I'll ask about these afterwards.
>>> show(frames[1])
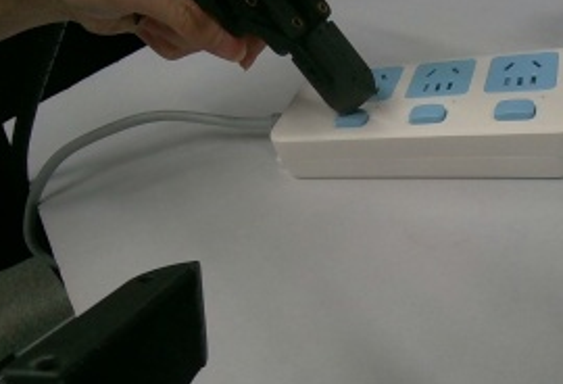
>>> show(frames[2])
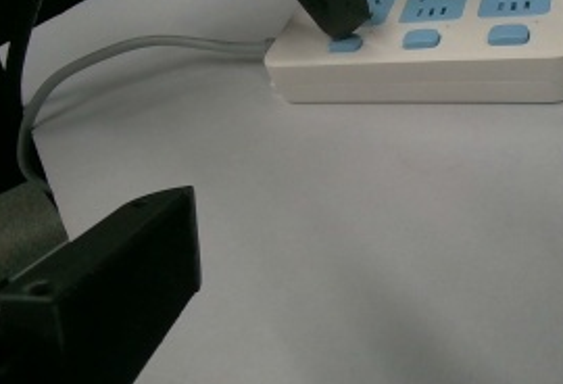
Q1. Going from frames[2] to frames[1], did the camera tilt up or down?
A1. up

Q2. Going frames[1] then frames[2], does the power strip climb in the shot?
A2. yes

